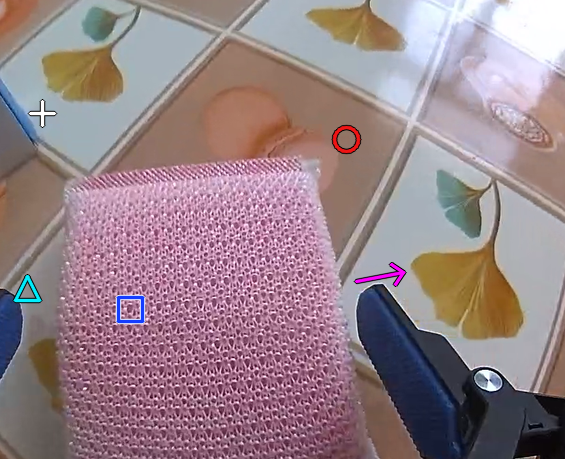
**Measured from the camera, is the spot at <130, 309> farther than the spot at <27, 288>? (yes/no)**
No.

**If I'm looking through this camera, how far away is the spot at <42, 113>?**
About 190 mm.

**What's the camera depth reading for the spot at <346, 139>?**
Depth: 194 mm.

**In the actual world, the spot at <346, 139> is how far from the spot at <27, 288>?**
Around 159 mm.

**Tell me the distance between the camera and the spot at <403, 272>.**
About 171 mm from the camera.

